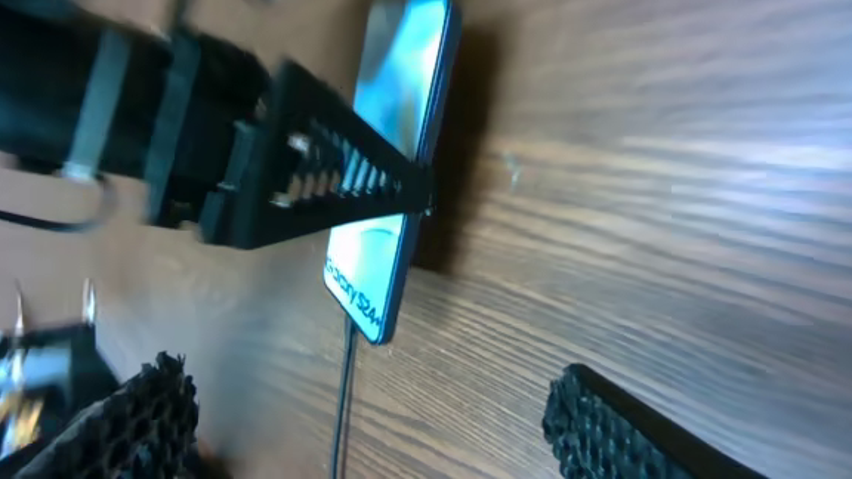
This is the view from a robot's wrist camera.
[request] How far do the arm's fingertips sit from the phone seen at column 411, row 36?
[reply] I'd put it at 15.7 cm.
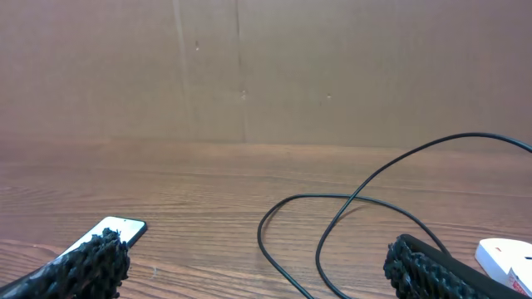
[request] How far do the arm's fingertips sit from the phone seen at column 131, row 227?
[reply] I'd put it at 34.7 cm.
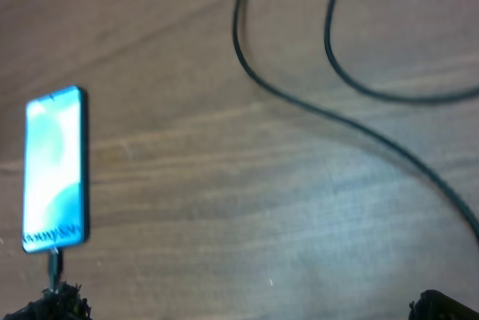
[request] How far do the arm's fingertips sit from the phone seen at column 55, row 215?
[reply] I'd put it at 28.9 cm.
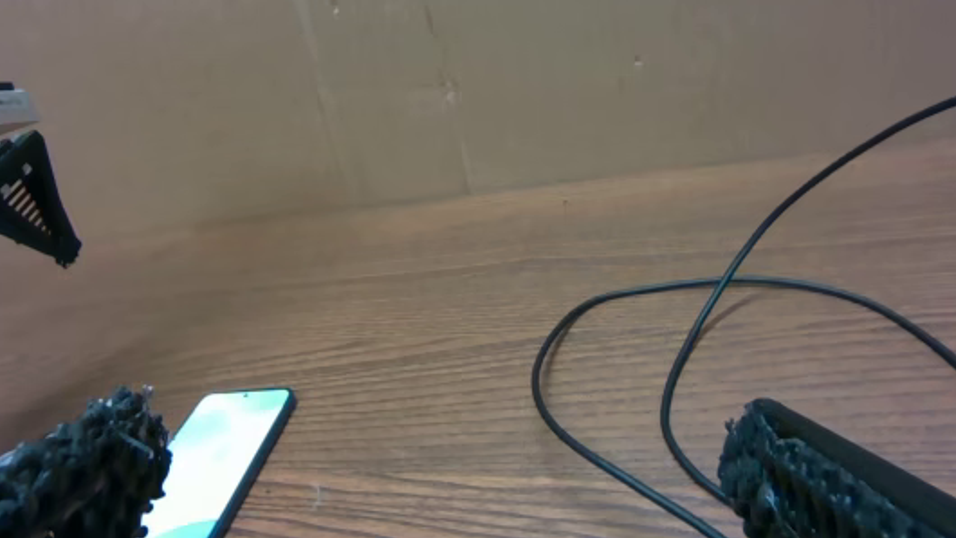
[request] How far do the arm's fingertips sit from the phone seen at column 222, row 441?
[reply] I'd put it at 33.4 cm.
